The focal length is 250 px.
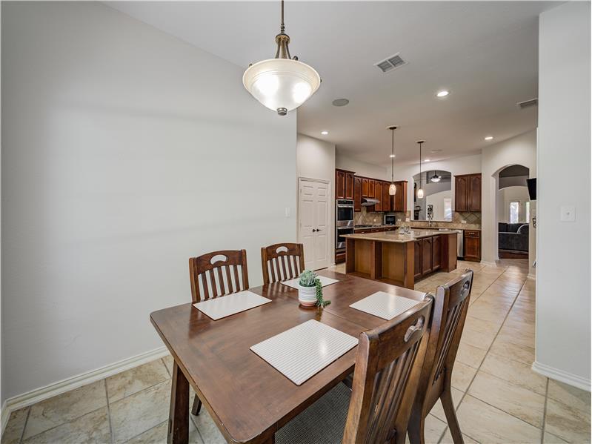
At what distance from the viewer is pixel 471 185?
21.2ft

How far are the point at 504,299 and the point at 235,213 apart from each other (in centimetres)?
399

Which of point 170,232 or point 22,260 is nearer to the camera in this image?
point 22,260

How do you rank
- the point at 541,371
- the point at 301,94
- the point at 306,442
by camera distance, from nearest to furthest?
the point at 306,442
the point at 301,94
the point at 541,371

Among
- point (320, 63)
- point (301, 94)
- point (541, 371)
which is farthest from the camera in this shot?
point (320, 63)

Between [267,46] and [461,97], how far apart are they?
2.76 metres

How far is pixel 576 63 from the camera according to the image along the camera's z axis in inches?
69.7

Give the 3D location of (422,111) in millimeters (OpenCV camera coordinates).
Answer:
(1981, -1725, 3882)

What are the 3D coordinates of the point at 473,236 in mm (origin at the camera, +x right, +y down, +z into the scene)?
(4540, 363, 6366)

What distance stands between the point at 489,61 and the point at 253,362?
3.60 meters

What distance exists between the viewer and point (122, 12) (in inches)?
78.8

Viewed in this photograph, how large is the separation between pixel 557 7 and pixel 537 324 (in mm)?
2449

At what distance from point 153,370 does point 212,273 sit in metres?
1.05

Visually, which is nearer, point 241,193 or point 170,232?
point 170,232

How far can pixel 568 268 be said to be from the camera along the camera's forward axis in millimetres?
1845

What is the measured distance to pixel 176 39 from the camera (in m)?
2.28

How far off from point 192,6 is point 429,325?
2.64 meters

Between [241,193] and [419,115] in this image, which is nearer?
[241,193]

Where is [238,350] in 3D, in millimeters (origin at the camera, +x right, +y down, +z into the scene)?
(-228, 513, 992)

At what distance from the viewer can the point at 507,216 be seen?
9.39 metres

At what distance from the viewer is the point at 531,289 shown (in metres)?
4.05

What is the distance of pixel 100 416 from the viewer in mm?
1543

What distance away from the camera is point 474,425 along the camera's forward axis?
1.49 m
